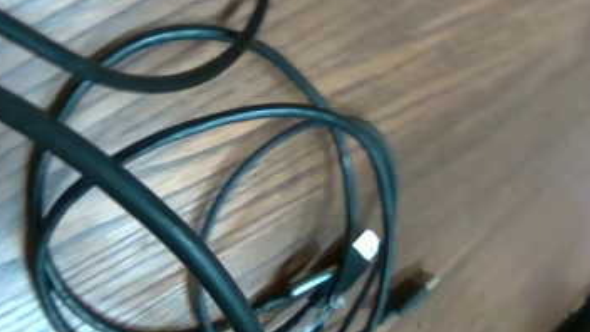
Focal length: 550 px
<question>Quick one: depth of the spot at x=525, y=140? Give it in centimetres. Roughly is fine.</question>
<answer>About 36 cm</answer>
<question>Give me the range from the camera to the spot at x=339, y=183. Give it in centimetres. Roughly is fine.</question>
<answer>About 26 cm</answer>
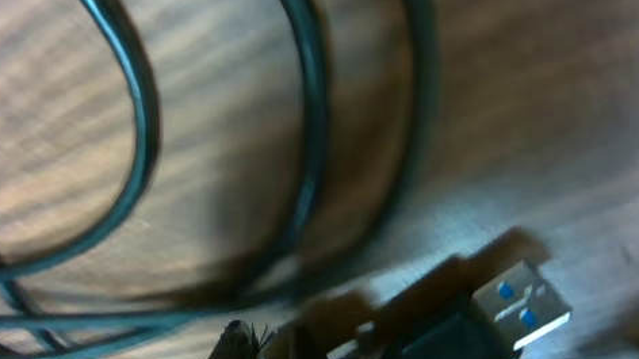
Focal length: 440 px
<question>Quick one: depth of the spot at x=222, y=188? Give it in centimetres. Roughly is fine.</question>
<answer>About 9 cm</answer>
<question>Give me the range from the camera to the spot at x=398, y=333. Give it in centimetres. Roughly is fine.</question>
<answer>About 10 cm</answer>
